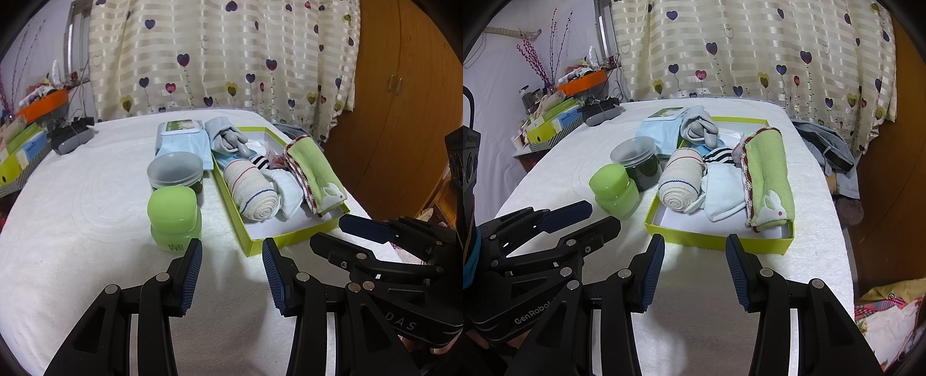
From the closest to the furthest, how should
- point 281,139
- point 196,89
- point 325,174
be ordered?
point 325,174, point 281,139, point 196,89

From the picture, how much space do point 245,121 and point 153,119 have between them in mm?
292

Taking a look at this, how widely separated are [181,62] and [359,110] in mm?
943

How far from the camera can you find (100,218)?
0.20m

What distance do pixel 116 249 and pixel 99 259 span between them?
0.092 feet

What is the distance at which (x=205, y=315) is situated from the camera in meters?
0.14

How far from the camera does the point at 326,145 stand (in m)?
1.01

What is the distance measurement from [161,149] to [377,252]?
0.36 metres

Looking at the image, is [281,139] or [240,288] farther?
[281,139]

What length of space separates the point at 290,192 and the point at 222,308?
15.0 cm

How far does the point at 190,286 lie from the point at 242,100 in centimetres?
85.4

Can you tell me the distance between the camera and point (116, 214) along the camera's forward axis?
212 millimetres

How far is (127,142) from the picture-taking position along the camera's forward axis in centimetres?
37.1

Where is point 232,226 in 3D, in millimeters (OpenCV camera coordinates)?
(2, 38, 217)

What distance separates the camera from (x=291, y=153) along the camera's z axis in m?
0.24

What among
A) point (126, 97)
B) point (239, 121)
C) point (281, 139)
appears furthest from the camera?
point (126, 97)

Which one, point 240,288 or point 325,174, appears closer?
point 240,288

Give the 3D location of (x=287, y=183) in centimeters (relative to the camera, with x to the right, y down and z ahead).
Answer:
(7.0, -1.6, 21.3)

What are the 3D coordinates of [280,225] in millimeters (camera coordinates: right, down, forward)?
(63, 37, 220)

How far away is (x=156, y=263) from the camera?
0.17m

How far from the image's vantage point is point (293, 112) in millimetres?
868

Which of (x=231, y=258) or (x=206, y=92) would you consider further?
(x=206, y=92)

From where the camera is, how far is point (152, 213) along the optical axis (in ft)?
0.49
